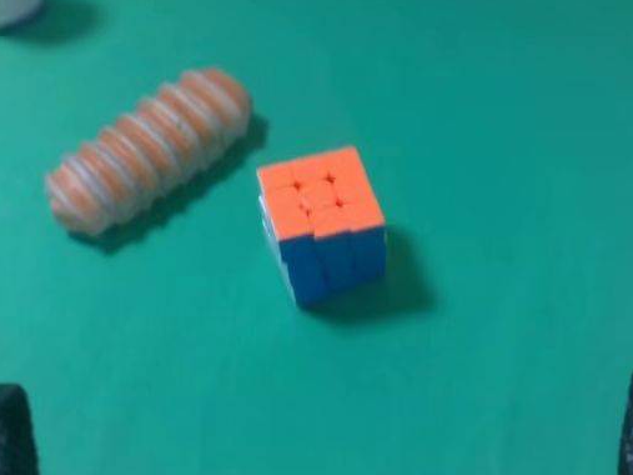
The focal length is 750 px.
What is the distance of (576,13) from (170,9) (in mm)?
314

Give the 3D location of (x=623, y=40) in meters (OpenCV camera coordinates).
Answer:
(0.219, -0.140, 0.546)

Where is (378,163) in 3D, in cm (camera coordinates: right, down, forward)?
(4.0, -4.8, 48.3)

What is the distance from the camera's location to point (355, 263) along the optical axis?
0.404 m

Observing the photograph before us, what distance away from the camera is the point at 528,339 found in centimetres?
39.7

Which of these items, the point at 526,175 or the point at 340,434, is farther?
the point at 526,175

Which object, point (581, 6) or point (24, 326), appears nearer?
point (24, 326)

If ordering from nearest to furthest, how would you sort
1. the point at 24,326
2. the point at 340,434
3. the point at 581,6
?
the point at 340,434, the point at 24,326, the point at 581,6

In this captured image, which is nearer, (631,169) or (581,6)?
(631,169)

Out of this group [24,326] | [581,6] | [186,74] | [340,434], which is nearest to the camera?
[340,434]

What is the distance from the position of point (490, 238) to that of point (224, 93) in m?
0.189

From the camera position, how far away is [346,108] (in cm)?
51.8

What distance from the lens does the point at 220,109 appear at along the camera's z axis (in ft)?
1.553

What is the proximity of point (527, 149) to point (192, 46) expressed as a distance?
0.853 feet

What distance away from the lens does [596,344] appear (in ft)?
1.289

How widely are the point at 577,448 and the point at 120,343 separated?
0.236 meters

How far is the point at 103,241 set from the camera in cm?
45.4

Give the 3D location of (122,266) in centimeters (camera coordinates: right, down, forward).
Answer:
(-11.4, 1.7, 44.1)

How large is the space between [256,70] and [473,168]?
17.9 cm

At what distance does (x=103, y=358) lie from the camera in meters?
0.403

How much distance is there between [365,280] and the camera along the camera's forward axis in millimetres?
421

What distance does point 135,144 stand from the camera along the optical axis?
1.471ft

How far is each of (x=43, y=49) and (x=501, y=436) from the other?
0.439 m
